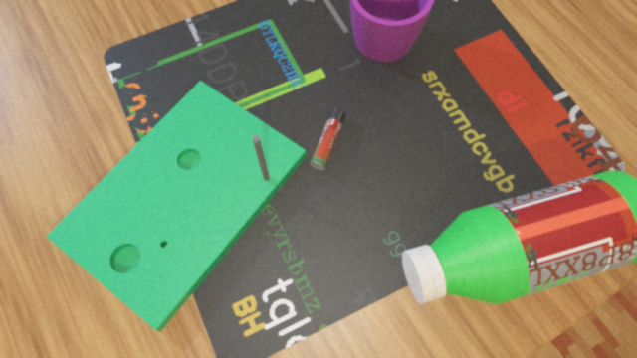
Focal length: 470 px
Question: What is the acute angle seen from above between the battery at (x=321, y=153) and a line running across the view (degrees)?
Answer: Roughly 70 deg

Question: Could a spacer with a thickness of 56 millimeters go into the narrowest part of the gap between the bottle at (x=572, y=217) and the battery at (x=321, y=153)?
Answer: Yes

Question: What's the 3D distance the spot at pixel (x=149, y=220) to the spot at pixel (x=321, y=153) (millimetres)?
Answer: Roughly 117 millimeters

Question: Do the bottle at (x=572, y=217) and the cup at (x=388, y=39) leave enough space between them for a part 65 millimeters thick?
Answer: Yes

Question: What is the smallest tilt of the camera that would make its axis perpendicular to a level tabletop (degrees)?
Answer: Roughly 23 deg

